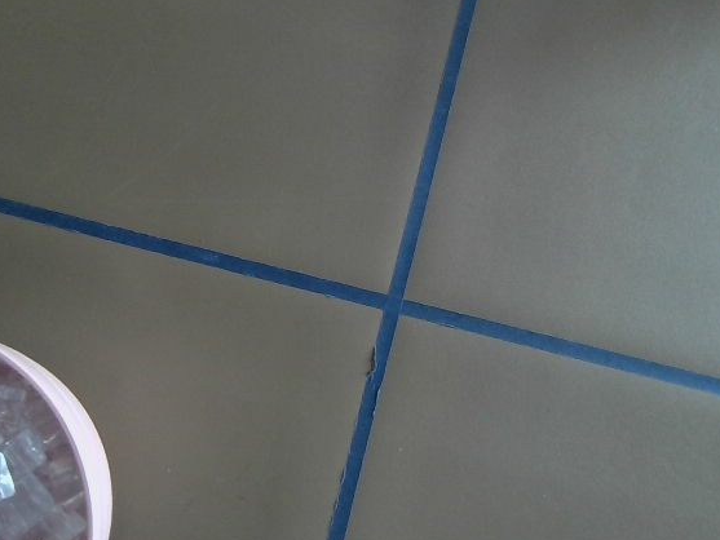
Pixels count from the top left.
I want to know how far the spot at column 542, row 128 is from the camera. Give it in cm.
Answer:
The spot at column 542, row 128 sits about 39.4 cm away.
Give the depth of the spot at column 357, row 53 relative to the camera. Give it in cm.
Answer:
The camera is 39.8 cm from the spot at column 357, row 53.
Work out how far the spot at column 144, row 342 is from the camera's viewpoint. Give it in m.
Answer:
The camera is 0.376 m from the spot at column 144, row 342.
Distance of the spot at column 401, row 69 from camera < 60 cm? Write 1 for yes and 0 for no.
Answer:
1
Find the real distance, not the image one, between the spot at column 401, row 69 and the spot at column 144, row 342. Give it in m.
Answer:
Around 0.244 m.
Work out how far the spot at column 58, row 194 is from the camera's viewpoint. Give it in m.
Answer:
About 0.385 m.
